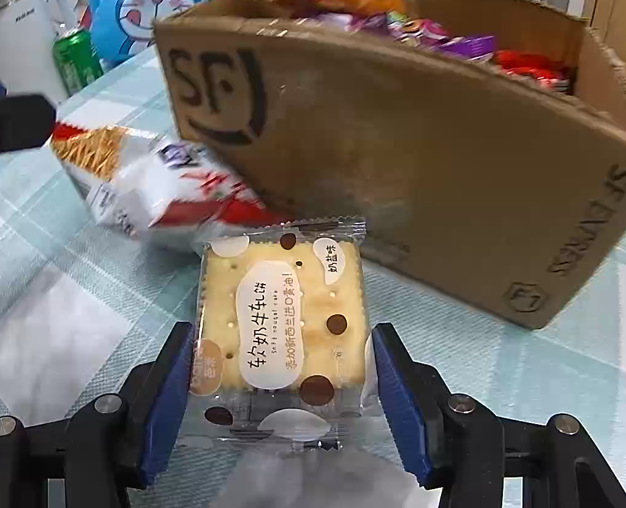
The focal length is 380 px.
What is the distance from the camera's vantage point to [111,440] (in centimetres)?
6.3

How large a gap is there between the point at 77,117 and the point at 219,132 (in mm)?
243

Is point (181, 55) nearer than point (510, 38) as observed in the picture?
Yes

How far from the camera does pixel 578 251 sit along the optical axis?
0.12 meters

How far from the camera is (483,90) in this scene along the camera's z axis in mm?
96

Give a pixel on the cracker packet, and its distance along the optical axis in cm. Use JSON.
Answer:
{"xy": [283, 324], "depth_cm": 11.6}

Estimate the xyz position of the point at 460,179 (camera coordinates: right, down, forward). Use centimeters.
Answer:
(5.2, -2.6, 12.4)

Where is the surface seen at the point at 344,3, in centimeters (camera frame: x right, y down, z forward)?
(2.0, -13.7, 17.4)

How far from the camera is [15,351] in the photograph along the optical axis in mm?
154

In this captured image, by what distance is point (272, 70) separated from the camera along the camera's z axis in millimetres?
129

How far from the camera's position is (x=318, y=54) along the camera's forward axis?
0.377 ft

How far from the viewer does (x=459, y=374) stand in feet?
0.50

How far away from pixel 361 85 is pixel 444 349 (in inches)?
4.62

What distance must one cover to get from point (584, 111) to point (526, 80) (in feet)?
0.07

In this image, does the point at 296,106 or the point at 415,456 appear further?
the point at 296,106

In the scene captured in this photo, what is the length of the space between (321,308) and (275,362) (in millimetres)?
25

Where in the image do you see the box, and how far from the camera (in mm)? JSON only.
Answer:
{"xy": [418, 159], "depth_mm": 128}

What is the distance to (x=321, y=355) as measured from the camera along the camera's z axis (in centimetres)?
11.1

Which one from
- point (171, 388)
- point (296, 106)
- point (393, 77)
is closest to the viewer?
point (171, 388)
